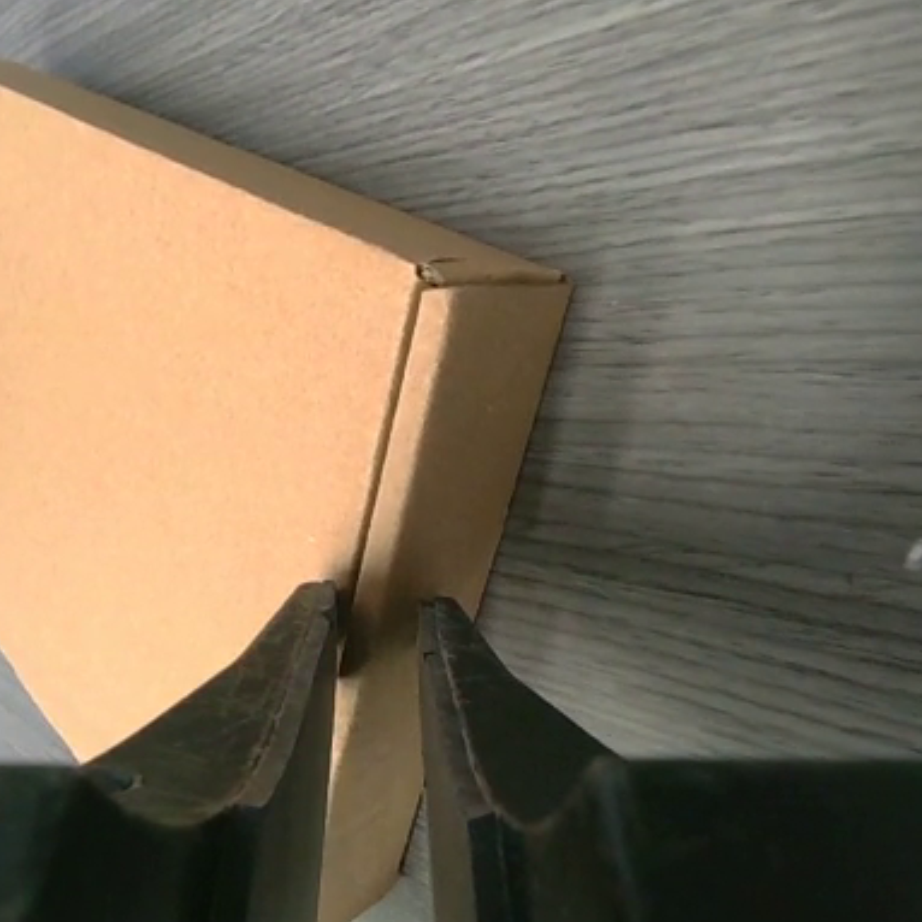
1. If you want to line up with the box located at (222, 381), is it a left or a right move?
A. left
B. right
A
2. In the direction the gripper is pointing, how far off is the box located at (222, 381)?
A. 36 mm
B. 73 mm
A
